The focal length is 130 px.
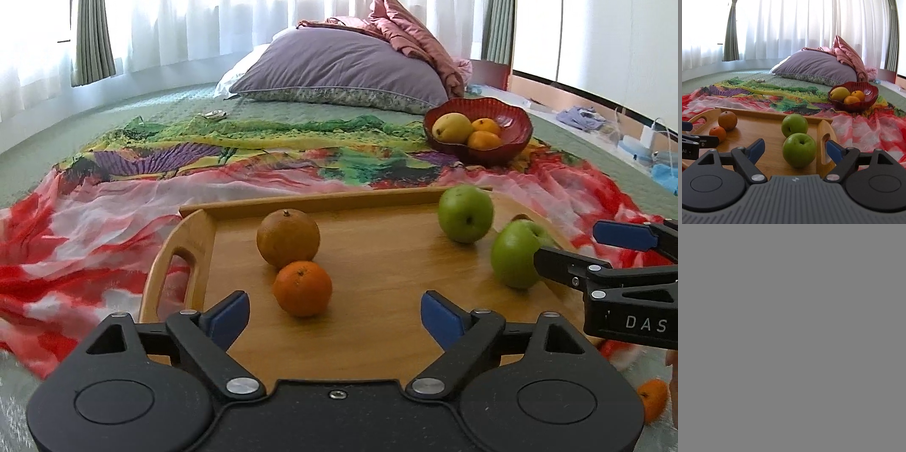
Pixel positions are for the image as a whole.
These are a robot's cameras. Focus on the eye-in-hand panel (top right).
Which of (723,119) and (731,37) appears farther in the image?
(731,37)

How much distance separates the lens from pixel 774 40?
1.480m

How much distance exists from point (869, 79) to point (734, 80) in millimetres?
1226

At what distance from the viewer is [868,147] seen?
251 mm

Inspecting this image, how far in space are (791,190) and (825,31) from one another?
1656 millimetres

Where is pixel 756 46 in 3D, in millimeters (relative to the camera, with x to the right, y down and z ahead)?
(-522, -884, 1544)

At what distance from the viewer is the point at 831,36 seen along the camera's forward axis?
51.32 inches

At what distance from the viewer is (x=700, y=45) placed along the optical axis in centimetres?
104.2

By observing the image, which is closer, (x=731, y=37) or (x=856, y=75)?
(x=856, y=75)

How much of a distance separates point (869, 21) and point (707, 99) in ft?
6.036

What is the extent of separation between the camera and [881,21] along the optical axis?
106.0 cm

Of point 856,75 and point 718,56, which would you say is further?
point 718,56

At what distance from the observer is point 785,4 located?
1221 millimetres

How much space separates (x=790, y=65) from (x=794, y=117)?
79.9 centimetres

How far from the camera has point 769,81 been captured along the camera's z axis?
872mm

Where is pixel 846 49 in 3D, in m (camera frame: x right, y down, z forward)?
(0.445, -0.520, 0.927)

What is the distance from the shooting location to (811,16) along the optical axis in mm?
1250

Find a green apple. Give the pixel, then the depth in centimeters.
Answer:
[799,150], 18.8 centimeters
